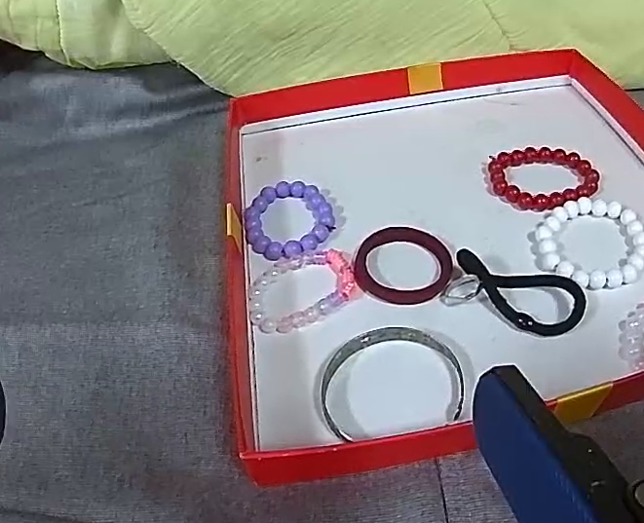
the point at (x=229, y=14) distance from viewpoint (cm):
38.9
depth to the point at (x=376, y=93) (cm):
40.9
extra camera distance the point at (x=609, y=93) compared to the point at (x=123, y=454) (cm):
12.6
